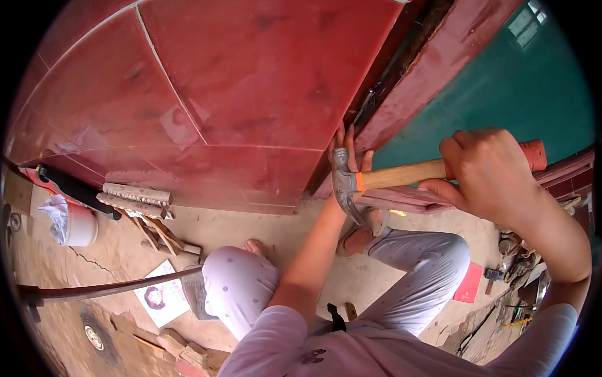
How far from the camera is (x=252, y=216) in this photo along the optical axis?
2.613ft

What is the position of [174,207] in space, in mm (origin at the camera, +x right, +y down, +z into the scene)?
(-590, 84, 794)

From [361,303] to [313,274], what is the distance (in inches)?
21.74

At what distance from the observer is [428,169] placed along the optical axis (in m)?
0.186

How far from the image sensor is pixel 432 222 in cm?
89.3

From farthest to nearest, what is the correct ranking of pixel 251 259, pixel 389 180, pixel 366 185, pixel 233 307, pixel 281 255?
1. pixel 281 255
2. pixel 251 259
3. pixel 233 307
4. pixel 366 185
5. pixel 389 180

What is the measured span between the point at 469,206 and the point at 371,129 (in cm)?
19.1

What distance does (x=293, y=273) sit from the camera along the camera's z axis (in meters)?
0.353

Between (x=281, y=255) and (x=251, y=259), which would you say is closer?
(x=251, y=259)

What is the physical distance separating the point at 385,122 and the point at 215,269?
0.357m

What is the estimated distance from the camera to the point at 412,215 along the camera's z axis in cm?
90.2

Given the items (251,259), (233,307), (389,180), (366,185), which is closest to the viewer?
(389,180)

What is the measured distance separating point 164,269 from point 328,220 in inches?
31.03

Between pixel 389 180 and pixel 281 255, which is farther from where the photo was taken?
pixel 281 255

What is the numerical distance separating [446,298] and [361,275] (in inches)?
17.85

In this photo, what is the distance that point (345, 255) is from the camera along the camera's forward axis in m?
0.790

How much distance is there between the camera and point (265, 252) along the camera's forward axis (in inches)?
29.83

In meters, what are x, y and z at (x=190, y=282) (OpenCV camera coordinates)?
(-0.424, 0.355, 0.614)

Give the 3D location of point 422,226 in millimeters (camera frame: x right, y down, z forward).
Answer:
(623, 190, 873)

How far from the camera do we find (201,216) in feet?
2.549

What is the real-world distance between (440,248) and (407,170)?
1.292ft

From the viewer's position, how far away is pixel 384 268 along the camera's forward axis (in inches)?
31.56

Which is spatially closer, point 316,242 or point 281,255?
point 316,242
